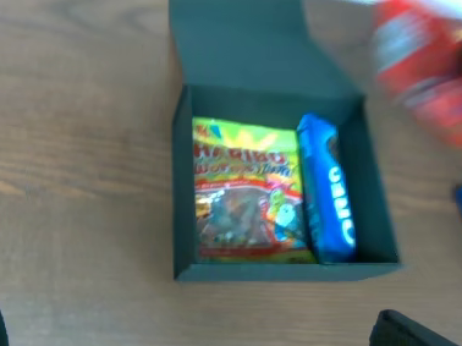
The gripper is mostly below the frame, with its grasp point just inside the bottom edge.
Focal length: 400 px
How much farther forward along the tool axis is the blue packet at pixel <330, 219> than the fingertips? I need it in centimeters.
27.8
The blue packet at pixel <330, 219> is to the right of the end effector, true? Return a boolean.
True
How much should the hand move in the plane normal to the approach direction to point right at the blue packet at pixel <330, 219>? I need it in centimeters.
right by 14.8, down by 13.3
